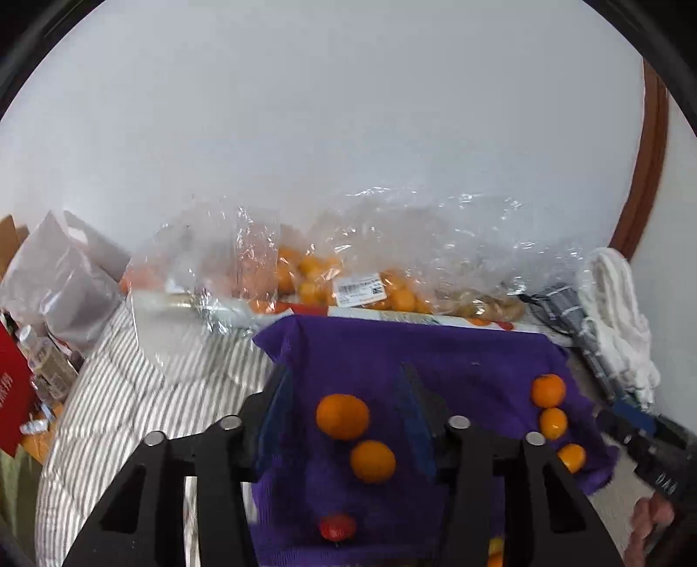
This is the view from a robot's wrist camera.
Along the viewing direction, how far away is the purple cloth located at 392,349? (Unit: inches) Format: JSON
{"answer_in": 10.3}
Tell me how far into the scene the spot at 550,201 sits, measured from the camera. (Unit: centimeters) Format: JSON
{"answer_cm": 34.5}
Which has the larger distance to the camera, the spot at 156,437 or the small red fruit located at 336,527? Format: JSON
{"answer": "small red fruit located at 336,527"}
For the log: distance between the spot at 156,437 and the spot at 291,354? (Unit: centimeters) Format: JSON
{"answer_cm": 15.7}
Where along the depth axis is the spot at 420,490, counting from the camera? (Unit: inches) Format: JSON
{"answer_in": 6.3}
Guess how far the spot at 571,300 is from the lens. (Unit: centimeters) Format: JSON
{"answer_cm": 32.4}
